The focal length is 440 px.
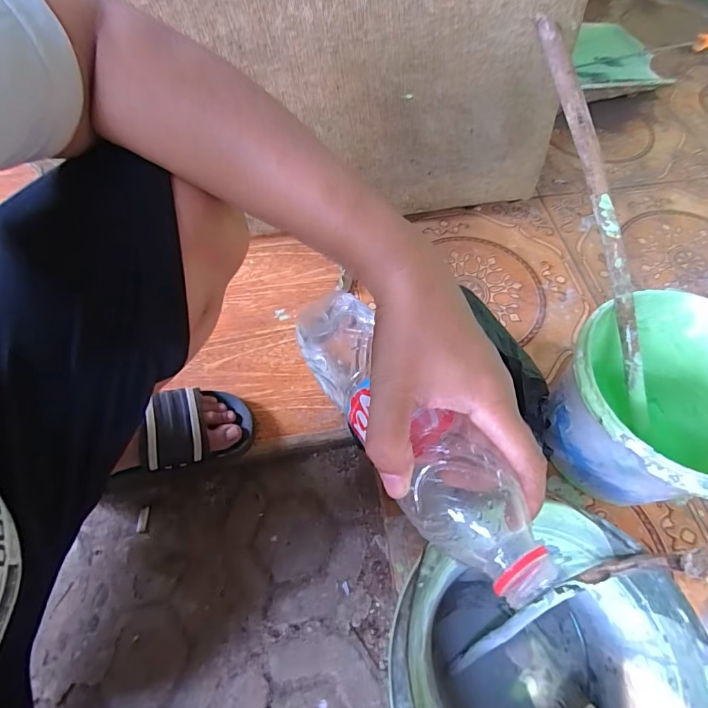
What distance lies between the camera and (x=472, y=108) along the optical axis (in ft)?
1.809

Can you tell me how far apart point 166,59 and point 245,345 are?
0.482 metres

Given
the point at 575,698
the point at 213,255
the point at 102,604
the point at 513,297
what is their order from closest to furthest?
the point at 213,255 < the point at 575,698 < the point at 102,604 < the point at 513,297

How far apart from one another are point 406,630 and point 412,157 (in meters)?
0.571

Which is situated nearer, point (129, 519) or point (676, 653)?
point (676, 653)

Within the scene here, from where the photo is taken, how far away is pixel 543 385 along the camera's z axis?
474 millimetres

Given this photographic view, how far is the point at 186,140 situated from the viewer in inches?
9.76

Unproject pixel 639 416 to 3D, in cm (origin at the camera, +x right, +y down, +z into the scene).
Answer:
(33.7, 7.0, 50.9)

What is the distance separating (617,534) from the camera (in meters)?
0.383

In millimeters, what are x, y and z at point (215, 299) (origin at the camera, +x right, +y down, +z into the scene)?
(-109, -46, 350)

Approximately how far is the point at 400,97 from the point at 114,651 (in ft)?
2.437

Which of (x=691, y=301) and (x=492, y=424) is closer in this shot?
(x=492, y=424)

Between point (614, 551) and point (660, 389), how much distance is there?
0.282 meters

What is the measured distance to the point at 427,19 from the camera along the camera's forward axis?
451 mm

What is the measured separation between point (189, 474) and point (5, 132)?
492 millimetres

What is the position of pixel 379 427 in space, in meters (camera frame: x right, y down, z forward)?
(0.013, 0.035, 0.223)

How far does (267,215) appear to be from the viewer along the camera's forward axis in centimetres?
26.8

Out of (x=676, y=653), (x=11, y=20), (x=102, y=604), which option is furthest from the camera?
(x=102, y=604)

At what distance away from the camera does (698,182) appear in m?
0.805

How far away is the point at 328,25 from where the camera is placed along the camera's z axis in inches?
17.98

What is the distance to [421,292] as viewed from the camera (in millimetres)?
231

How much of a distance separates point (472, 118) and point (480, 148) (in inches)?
2.11

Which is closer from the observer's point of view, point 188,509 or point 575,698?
point 575,698
